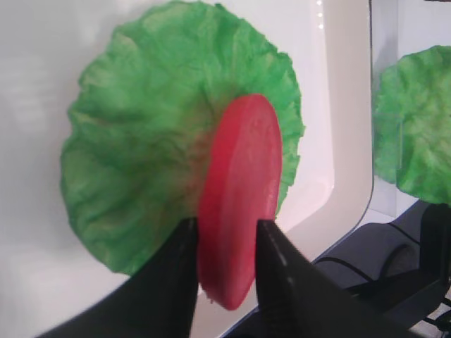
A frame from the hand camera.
### Distance from the end of the fingers to the lettuce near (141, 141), please. A rough figure will do. Tell me briefly.
roughly 2 inches

